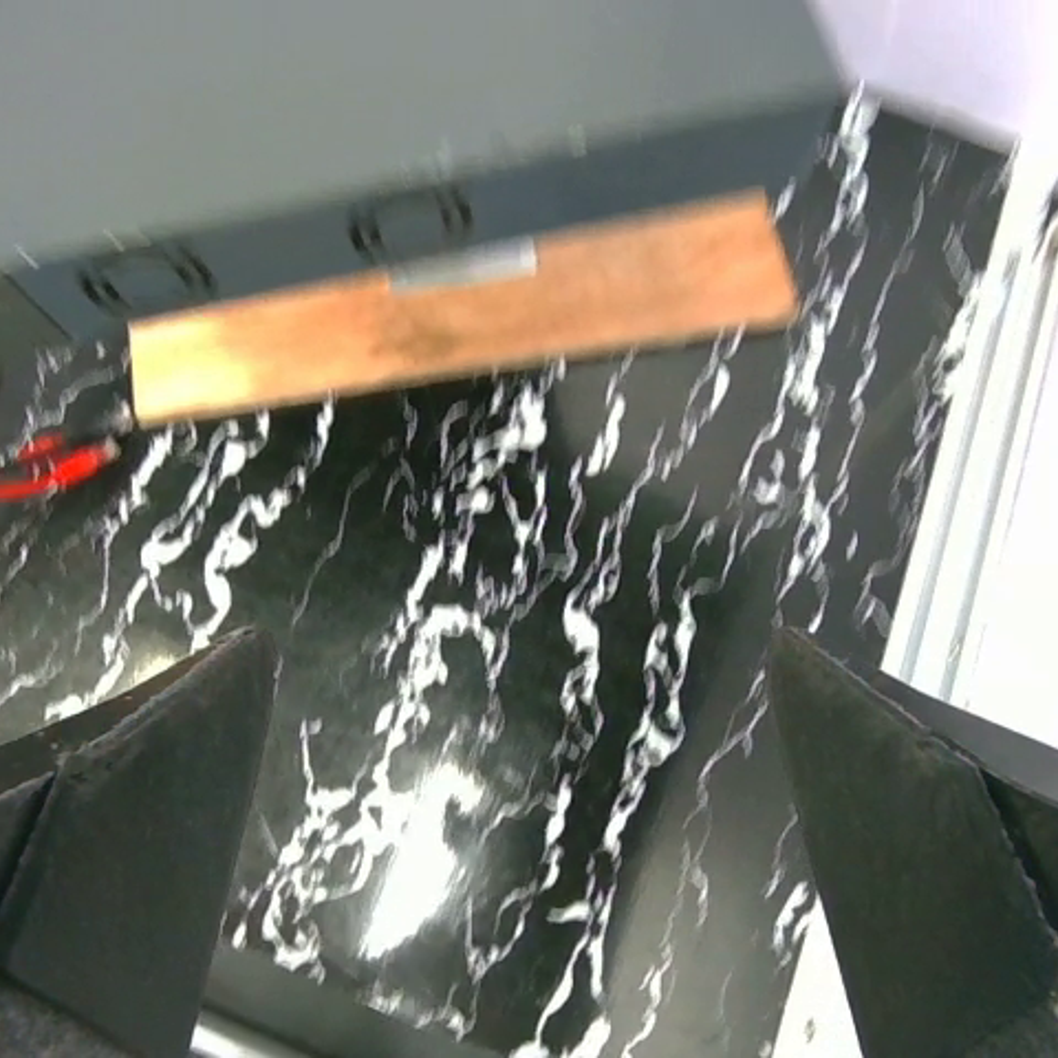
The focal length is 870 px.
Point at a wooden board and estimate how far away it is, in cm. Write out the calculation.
Position in the image: (693, 270)
Edges: (134, 359), (783, 257)
Size in pixels = √((783 - 134)² + (359 - 257)²) = 657 px
True size ≈ 43.9 cm
Distance from the camera = focal length × true size / size in pixels = 870 × 43.9 / 657 = 58.1 cm
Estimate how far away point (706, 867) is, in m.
0.487
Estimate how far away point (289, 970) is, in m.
0.468
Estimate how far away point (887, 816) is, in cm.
10.2
